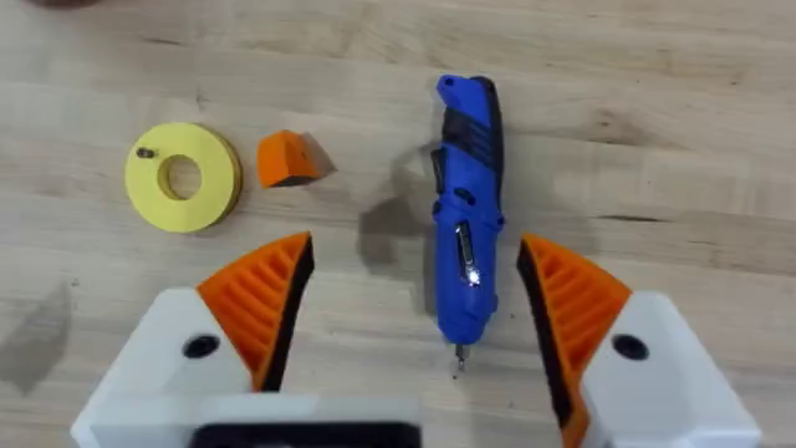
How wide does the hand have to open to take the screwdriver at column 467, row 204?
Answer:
5.2 cm.
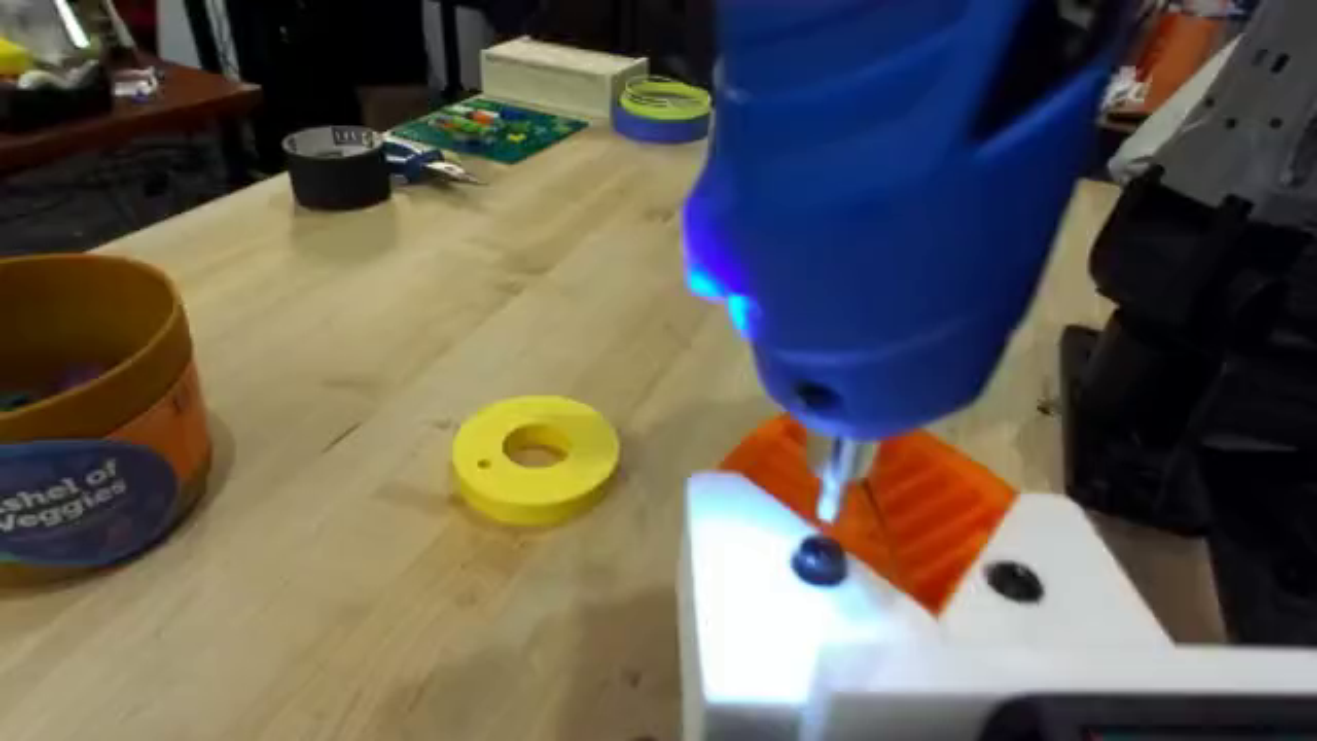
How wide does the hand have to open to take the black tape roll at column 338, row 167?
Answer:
8.3 cm.
